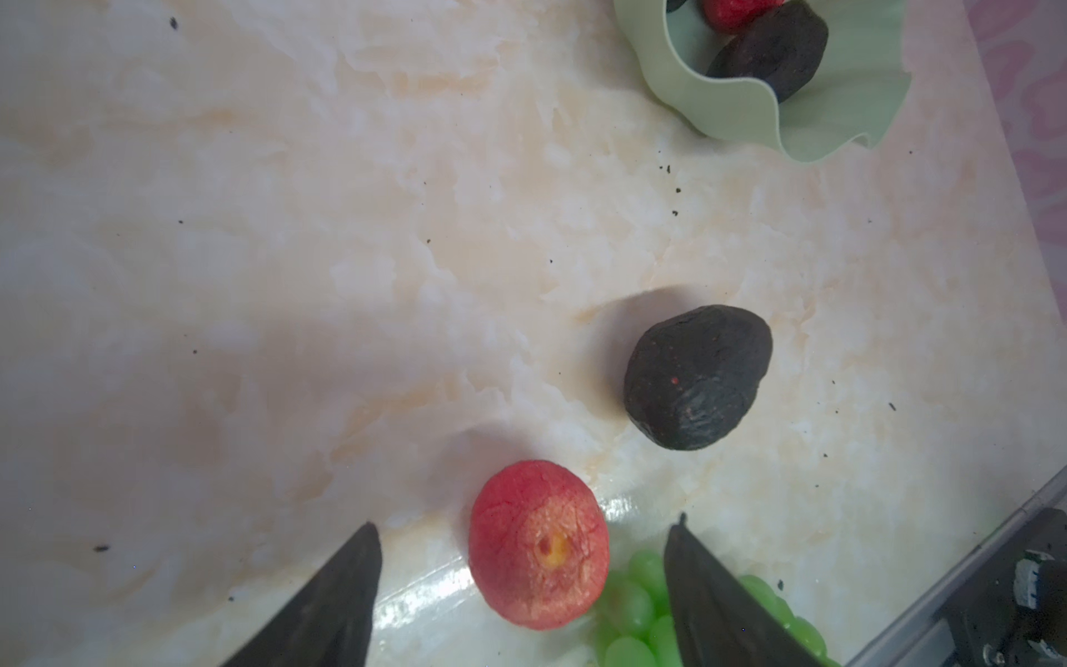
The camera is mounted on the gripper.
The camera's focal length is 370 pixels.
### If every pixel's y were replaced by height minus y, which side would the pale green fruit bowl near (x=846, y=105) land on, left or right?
right

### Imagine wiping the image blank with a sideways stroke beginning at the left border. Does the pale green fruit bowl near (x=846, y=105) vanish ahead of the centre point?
no

